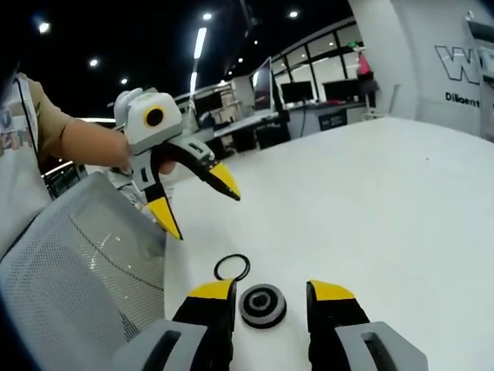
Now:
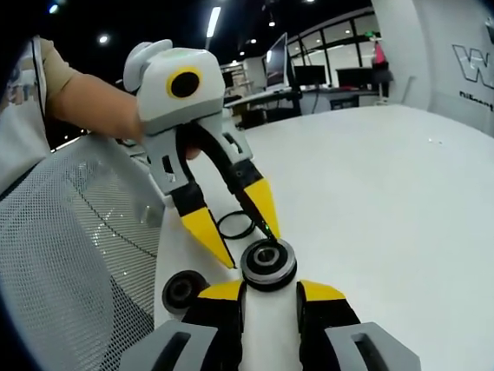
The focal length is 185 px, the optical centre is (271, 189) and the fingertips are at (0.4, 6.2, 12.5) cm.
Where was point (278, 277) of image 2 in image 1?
[270, 318]
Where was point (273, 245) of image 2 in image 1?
[265, 291]
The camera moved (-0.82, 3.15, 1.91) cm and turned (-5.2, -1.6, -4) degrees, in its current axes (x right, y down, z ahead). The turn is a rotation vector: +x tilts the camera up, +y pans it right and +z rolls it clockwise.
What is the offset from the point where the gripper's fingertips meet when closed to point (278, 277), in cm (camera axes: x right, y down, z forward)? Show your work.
In image 1: (270, 318)
Lens distortion: too large to triangulate
Depth ≈ 11.6 cm
Right of the camera ≈ 0.4 cm
Down from the camera ≈ 6.0 cm
Offset = (right, down, depth) − fingertips = (0.4, 6.0, 11.6) − (0.4, 6.2, 12.5) = (0.0, -0.2, -0.9) cm
Between the fingers? yes
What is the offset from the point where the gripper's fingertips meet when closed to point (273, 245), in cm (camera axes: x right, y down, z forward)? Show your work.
In image 1: (265, 291)
Lens distortion: too large to triangulate
Depth ≈ 13.5 cm
Right of the camera = (x − centre x) × depth / focal length = (273 − 271) × 13.5 / 185 = 0.1 cm
Down from the camera = (y − centre y) × depth / focal length = (245 − 189) × 13.5 / 185 = 4.1 cm
Offset = (right, down, depth) − fingertips = (0.1, 4.1, 13.5) − (0.4, 6.2, 12.5) = (-0.3, -2.1, 1.0) cm
Between the fingers? no
